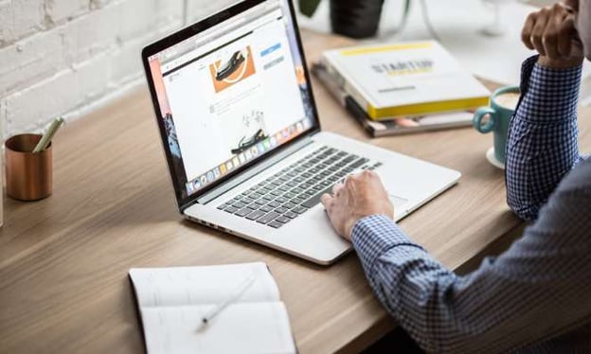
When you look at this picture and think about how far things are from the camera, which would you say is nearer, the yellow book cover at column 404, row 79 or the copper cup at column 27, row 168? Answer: the copper cup
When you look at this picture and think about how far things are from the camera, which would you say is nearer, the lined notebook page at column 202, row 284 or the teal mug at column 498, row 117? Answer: the lined notebook page
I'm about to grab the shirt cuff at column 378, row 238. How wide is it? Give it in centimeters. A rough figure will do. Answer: 8 centimeters
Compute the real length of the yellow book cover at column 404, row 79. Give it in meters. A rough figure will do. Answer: 0.29 meters
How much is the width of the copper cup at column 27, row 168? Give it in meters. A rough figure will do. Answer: 0.07 meters
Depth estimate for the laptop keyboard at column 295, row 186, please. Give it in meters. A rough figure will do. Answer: 2.32 meters
